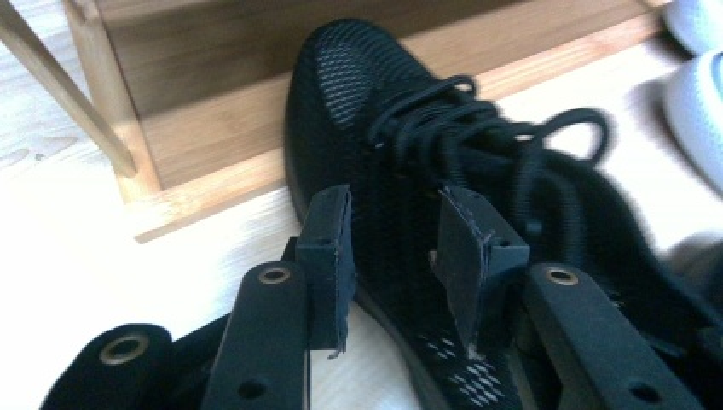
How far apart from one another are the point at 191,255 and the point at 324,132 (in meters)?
0.097

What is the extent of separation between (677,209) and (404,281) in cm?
21.5

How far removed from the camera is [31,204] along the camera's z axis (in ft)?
0.656

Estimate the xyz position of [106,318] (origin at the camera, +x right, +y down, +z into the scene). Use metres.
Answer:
(-0.123, 0.054, 0.177)

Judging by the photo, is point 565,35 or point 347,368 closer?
point 347,368

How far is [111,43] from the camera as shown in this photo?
253 mm

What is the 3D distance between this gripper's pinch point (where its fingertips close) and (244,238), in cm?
11.6

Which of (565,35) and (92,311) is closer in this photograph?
(92,311)

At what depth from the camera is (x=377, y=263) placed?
0.152m

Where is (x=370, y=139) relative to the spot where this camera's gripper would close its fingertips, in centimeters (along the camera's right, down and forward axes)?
(-0.6, -3.6, 4.4)

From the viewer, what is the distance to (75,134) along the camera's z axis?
0.223 meters

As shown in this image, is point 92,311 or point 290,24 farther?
point 290,24

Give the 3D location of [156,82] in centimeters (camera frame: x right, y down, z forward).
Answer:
(-13.5, -8.1, 24.2)

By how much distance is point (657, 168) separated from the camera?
25.3 cm

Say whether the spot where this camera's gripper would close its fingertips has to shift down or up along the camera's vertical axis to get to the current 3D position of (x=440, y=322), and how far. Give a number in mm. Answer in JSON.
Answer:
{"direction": "down", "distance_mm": 33}

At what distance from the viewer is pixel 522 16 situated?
31.1cm

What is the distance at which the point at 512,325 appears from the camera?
0.258ft

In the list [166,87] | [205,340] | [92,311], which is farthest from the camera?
[166,87]

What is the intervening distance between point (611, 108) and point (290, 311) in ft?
1.005

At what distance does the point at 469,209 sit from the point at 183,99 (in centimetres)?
21.4

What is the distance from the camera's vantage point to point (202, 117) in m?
0.233

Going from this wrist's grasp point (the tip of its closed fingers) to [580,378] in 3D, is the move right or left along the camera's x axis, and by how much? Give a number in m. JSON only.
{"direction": "right", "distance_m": 0.022}

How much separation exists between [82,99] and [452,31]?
0.831ft

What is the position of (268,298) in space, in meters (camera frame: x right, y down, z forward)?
(-0.017, 0.017, 0.067)

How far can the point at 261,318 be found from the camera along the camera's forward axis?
6.2 cm

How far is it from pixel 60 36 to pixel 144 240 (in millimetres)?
177

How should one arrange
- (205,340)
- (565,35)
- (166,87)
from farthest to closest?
1. (565,35)
2. (166,87)
3. (205,340)
